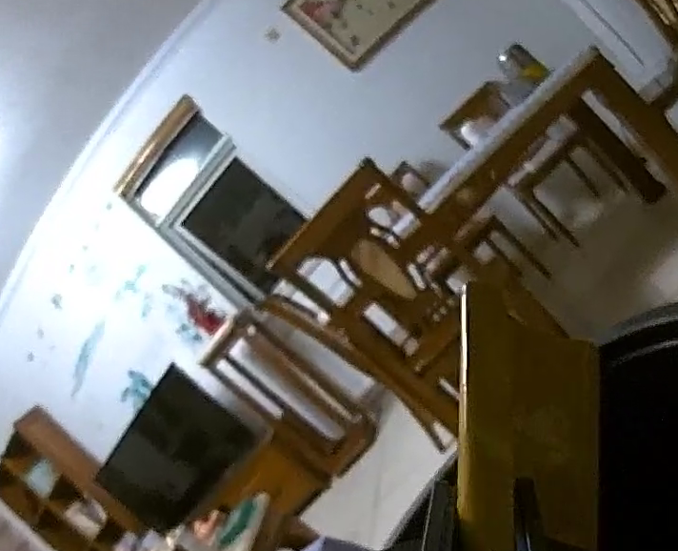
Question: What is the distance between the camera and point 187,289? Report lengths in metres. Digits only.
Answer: 3.76

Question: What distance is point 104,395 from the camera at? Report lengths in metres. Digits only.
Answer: 4.13

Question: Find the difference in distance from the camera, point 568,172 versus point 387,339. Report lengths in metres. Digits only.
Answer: 1.47

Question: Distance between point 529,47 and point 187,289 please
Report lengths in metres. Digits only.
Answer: 2.69

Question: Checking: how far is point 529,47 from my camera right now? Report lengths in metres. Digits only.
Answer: 3.51

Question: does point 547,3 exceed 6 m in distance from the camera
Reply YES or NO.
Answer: NO

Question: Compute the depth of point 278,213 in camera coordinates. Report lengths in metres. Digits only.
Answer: 3.92

